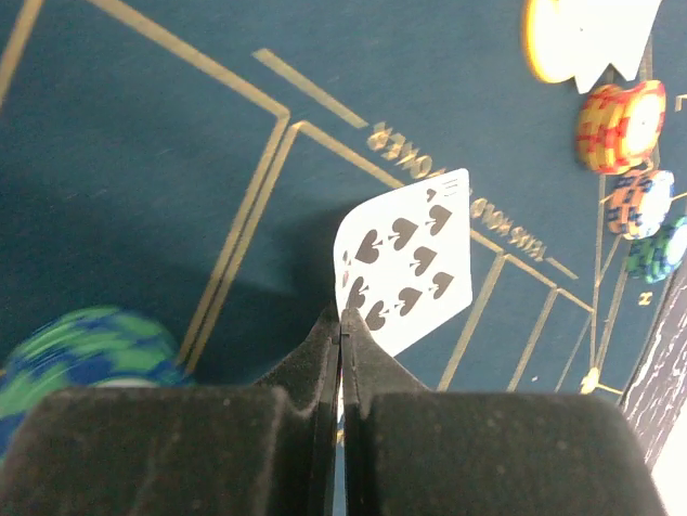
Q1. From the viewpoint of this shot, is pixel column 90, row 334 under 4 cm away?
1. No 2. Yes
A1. 1

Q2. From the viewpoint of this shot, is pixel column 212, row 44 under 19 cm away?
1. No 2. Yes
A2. 2

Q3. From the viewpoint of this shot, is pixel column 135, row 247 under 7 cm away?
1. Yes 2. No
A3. 2

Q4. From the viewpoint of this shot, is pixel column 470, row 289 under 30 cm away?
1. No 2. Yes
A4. 2

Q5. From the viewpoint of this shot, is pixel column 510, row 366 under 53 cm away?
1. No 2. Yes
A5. 2

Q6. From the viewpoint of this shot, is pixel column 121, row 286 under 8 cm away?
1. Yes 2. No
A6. 2

